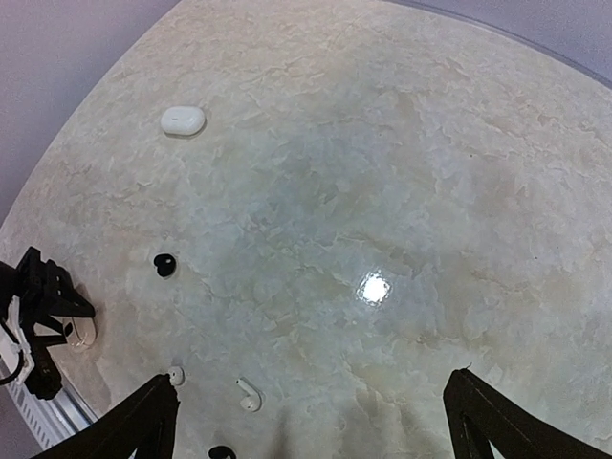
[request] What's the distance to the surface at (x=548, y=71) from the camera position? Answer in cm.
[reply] Approx. 32.8 centimeters
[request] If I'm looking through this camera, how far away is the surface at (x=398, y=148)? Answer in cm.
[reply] Approx. 32.4 centimeters
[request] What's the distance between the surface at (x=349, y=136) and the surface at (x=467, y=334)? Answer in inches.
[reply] Approx. 9.1 inches
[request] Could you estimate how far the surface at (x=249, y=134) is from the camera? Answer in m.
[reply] Approx. 0.368 meters
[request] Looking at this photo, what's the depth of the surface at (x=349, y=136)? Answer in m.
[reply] Approx. 0.340 meters
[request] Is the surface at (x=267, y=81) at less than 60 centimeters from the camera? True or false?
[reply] True
